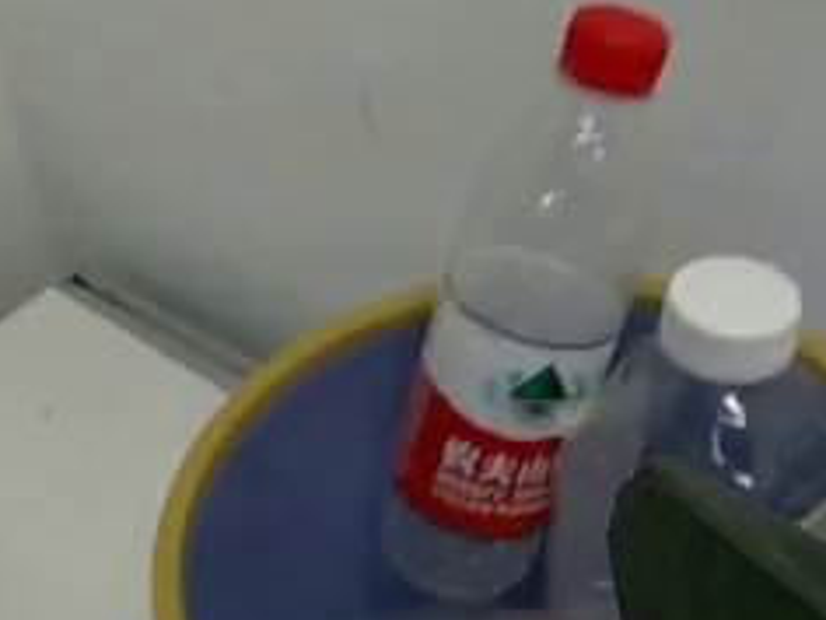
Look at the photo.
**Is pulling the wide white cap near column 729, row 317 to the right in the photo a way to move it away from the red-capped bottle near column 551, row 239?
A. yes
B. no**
A. yes

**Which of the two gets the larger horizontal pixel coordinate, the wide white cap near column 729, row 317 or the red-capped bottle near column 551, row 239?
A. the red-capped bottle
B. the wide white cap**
B. the wide white cap

